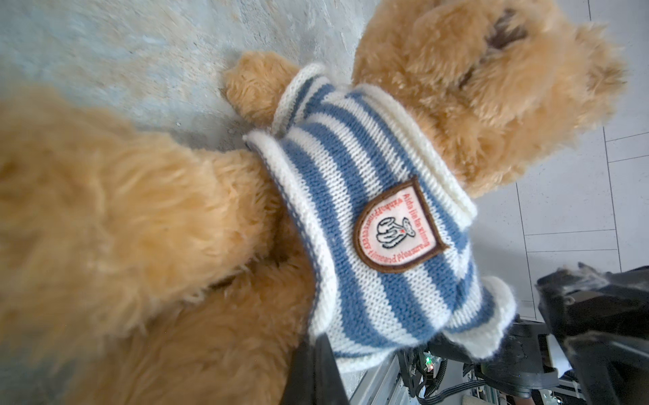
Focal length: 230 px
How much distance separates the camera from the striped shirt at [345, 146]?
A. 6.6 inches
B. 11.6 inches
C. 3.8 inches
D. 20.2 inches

C.

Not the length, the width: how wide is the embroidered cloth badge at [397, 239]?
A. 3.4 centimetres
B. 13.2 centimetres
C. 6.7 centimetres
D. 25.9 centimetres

A.

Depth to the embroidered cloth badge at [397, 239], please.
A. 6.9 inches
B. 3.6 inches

B.

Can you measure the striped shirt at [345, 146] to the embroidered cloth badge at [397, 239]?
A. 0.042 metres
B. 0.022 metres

A.

